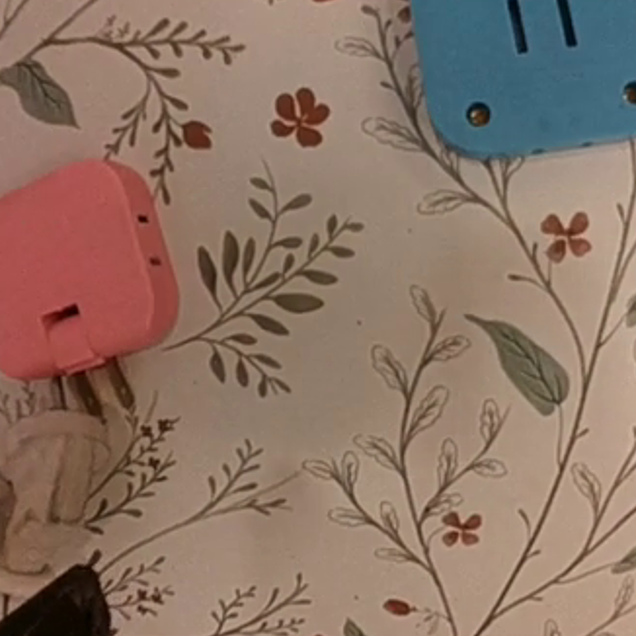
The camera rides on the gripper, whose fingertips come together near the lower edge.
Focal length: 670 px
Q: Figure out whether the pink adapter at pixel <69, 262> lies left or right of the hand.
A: left
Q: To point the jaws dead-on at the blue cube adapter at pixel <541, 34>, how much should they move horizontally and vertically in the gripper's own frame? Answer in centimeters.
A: right by 3.7 cm, then up by 7.5 cm
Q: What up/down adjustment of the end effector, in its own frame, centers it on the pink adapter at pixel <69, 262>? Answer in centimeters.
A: up by 1.6 cm
